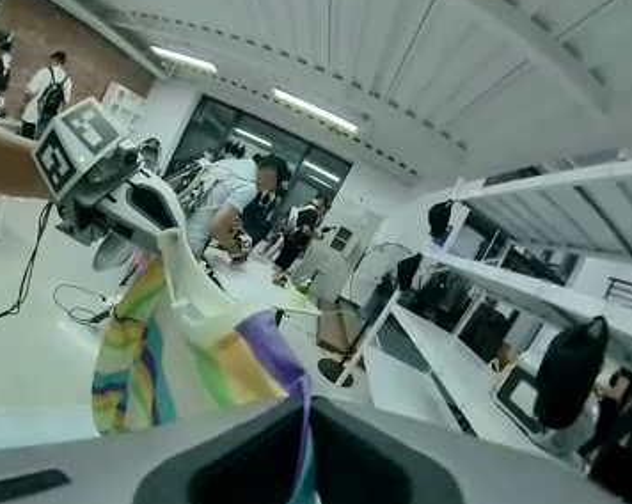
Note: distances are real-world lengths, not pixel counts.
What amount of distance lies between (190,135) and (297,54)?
3.145 metres

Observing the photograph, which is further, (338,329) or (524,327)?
(524,327)

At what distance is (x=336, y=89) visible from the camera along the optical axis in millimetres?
2900

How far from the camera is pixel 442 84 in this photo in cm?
206.4

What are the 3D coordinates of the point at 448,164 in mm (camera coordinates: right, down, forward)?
(1758, -1182, 3320)

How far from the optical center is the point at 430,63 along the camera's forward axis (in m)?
1.886

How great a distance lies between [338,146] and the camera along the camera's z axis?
475.7 centimetres

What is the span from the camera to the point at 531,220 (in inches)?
49.72

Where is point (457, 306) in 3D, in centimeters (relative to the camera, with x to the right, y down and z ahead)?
(292.2, 109.0, 512.7)

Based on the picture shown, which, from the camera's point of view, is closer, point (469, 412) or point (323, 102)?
point (469, 412)

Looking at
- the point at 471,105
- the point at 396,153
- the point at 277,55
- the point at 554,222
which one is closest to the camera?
the point at 554,222

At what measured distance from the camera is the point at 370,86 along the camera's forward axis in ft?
8.981

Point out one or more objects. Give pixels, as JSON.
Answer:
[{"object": "ribbed white ceiling", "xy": [590, 18]}]

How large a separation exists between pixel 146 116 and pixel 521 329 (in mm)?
8968

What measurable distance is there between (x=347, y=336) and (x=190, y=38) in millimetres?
4451

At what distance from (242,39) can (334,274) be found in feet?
12.353

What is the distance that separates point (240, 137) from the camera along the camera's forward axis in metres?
4.921

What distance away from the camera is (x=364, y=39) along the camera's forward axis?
2.008 meters
